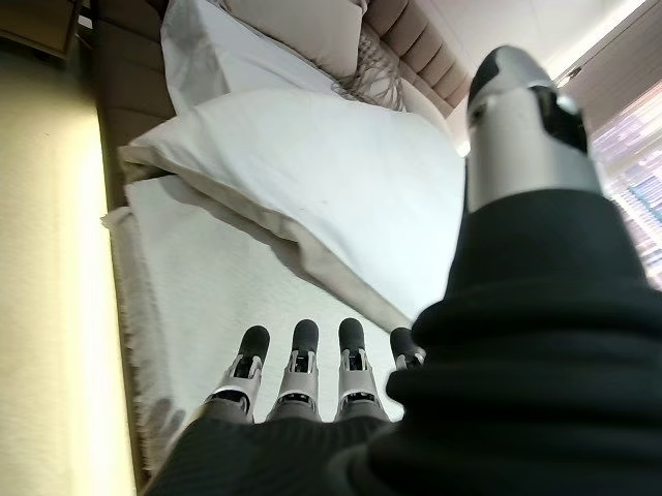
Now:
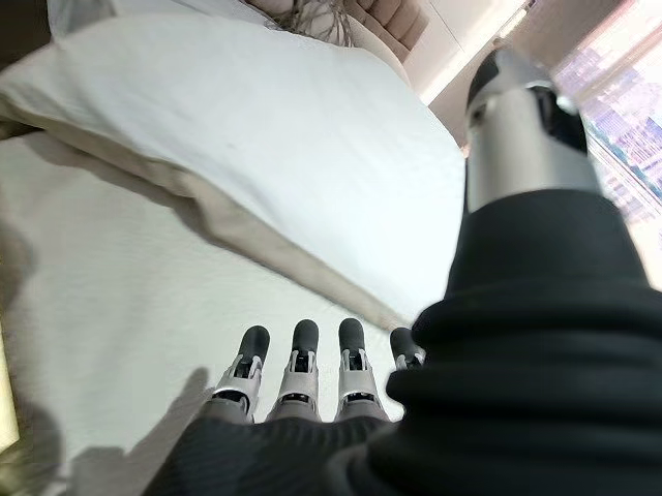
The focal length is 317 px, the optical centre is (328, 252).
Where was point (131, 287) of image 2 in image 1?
[236, 306]
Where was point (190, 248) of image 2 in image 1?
[283, 279]
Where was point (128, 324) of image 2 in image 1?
[231, 336]
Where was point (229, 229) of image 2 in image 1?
[318, 268]
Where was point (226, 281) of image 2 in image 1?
[307, 309]
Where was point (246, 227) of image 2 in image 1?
[327, 266]
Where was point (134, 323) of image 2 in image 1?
[236, 336]
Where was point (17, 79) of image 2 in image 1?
[167, 136]
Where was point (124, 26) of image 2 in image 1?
[243, 99]
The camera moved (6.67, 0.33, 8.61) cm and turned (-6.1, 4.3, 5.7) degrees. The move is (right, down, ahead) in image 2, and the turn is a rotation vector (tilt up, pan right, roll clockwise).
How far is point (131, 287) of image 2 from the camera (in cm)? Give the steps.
Same point in image 1: (236, 306)
Lens distortion: small
With the camera's turn undone = (236, 306) rotated by (6.1, -4.3, -5.7) degrees = (215, 283)
Parallax in x = 215 - 131 = 84 px
Pixels from centre = 215 - 328 = -113 px
Depth = (focal length × move right - pixels from centre × move ahead) / parallax = (317 × 6.67 - (-113) × 8.61) / 84 = (2114.39 - (-972.93)) / 84 = 3087.32 / 84 = 36.8 cm
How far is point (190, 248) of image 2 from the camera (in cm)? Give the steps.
Same point in image 1: (283, 279)
Lens distortion: small
With the camera's turn undone = (283, 279) rotated by (6.1, -4.3, -5.7) degrees = (260, 251)
Parallax in x = 260 - 190 = 70 px
Pixels from centre = 260 - 328 = -68 px
Depth = (focal length × move right - pixels from centre × move ahead) / parallax = (317 × 6.67 - (-68) × 8.61) / 70 = (2114.39 - (-585.48)) / 70 = 2699.87 / 70 = 38.6 cm
